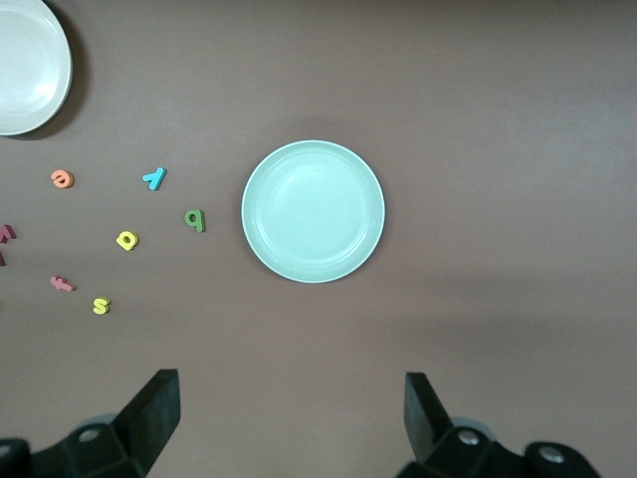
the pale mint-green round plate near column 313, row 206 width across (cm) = 20.0
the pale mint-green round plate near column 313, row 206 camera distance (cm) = 55.6
